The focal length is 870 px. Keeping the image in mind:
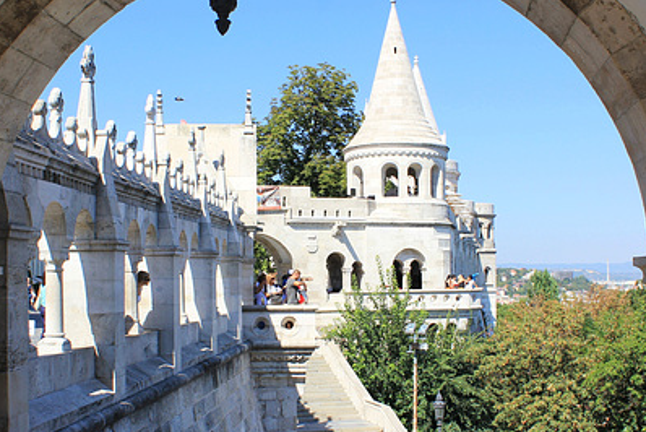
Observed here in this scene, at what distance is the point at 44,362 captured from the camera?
7645mm

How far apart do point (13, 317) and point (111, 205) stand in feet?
8.89

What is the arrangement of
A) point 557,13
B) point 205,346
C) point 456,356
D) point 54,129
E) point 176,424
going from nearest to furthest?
1. point 557,13
2. point 54,129
3. point 176,424
4. point 205,346
5. point 456,356

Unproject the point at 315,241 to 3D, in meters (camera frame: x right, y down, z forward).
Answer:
(-0.32, 1.09, 37.36)

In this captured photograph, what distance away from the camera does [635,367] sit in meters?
22.5

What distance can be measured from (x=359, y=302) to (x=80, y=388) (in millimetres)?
21223

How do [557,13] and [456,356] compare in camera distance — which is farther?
[456,356]

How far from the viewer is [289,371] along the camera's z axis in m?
15.7

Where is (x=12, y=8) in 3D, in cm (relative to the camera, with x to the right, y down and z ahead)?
(-168, -112, 469)

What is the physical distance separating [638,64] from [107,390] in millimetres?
6084

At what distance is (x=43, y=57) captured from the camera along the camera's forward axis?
16.2 ft

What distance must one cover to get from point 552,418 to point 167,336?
1458 cm

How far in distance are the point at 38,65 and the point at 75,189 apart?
347 centimetres

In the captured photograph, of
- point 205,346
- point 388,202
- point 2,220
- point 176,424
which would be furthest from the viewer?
point 388,202

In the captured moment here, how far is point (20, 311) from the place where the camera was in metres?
6.52

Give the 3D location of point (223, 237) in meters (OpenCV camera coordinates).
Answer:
(-1.92, 0.42, 16.59)

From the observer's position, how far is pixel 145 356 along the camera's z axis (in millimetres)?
10506

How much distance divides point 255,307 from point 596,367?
10.3 meters

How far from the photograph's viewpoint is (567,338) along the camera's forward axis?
80.5 feet

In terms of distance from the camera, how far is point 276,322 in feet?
56.8

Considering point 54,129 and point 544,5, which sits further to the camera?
point 54,129

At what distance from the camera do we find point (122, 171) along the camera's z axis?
10020 millimetres

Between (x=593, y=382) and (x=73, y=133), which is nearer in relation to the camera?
(x=73, y=133)
